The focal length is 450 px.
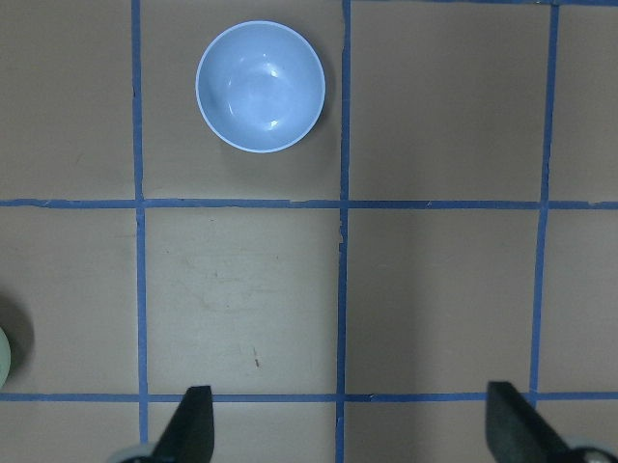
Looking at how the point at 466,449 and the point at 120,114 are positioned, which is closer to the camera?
the point at 120,114

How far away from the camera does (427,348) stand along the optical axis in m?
0.55

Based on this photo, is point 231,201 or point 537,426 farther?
point 231,201

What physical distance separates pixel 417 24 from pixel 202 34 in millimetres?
250

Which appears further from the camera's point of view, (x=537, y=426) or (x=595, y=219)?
(x=595, y=219)

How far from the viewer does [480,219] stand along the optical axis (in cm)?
54.1

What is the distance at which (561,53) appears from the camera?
528 millimetres

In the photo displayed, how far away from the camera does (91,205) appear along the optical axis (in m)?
0.53

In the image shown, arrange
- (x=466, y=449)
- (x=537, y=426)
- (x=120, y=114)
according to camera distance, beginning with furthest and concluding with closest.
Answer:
1. (x=466, y=449)
2. (x=120, y=114)
3. (x=537, y=426)

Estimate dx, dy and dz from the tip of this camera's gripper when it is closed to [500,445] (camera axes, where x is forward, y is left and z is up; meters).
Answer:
(-0.025, -0.045, -0.007)

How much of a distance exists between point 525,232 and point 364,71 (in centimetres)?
27.4

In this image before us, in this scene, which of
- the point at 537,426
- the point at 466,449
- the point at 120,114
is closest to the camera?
the point at 537,426

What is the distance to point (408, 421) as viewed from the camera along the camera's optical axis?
55.9cm

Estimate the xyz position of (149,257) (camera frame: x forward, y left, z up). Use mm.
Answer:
(536, 194, -28)

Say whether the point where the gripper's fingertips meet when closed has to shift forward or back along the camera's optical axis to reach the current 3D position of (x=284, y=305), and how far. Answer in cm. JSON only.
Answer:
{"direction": "forward", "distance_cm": 38.4}

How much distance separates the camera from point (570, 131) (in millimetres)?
535

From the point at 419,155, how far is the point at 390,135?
0.04 metres

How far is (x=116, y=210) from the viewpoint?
53.1 cm

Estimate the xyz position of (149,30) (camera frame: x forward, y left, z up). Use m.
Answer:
(0.515, 0.187, 0.234)

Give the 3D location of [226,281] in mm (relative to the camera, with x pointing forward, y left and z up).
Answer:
(540, 103, -58)

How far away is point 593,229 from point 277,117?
0.41m

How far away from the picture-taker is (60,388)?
54.6 centimetres

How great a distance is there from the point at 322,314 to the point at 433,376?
0.521 feet

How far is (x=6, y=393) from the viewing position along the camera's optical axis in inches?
21.45

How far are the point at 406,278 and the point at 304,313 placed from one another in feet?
0.43

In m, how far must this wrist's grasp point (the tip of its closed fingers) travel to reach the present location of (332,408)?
0.43

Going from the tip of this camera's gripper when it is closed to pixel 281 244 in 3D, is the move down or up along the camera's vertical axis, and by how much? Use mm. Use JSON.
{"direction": "up", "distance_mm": 44}
